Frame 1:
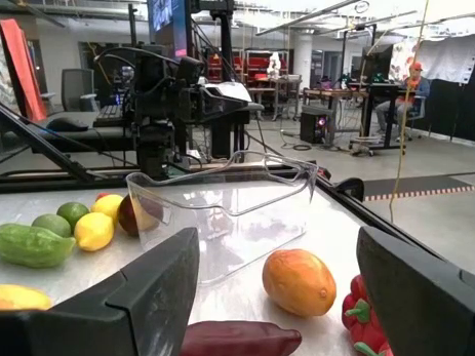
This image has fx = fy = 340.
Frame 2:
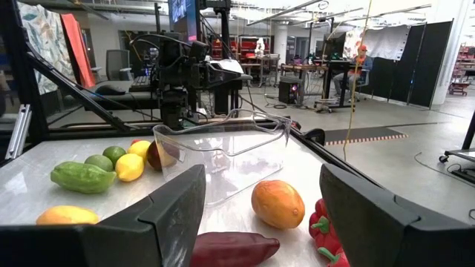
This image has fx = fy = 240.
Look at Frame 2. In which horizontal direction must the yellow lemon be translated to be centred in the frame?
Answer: Right.
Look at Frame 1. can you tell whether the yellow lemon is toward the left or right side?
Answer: Left.
